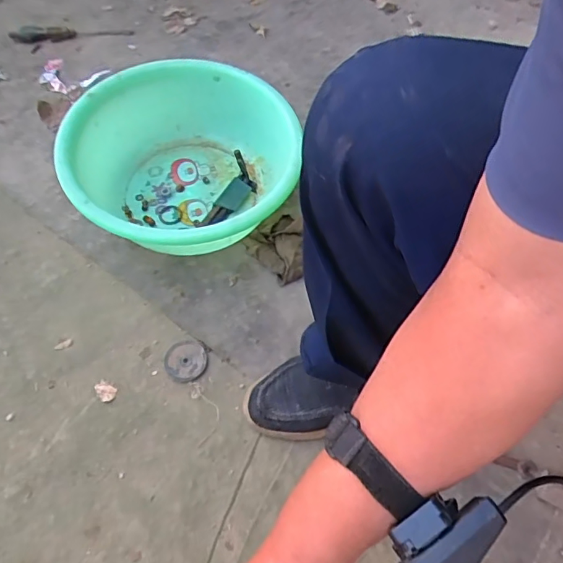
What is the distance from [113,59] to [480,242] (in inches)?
37.48

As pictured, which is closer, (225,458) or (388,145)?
(388,145)

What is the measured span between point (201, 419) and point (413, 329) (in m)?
0.44

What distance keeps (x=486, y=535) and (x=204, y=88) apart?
2.436 feet

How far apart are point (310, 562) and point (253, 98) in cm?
69.5

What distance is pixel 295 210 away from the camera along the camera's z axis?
2.572ft

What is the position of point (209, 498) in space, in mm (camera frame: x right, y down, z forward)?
(-88, 265, 605)

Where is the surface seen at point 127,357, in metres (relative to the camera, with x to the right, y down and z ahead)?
(-0.215, 0.106, 0.693)

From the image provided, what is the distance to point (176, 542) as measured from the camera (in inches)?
22.82

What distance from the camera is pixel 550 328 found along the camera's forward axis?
0.25 m

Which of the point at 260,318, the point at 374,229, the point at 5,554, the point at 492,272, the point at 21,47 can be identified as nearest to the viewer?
the point at 492,272

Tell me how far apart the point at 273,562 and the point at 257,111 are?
698 mm

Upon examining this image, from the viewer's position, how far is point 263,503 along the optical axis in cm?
61.4

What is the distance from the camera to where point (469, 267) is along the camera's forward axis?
26.6 centimetres

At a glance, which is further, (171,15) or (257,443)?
(171,15)

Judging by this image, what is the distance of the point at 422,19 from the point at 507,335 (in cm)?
104.1

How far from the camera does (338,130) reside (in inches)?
11.18

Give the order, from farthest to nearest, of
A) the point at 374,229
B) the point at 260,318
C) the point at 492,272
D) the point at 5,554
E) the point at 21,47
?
the point at 21,47 → the point at 260,318 → the point at 5,554 → the point at 374,229 → the point at 492,272

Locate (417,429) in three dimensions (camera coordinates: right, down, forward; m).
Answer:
(0.075, 0.082, 0.273)

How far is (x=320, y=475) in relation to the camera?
29.7 centimetres

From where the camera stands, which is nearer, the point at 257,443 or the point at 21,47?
the point at 257,443

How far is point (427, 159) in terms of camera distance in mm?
266

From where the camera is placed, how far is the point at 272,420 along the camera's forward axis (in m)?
0.63
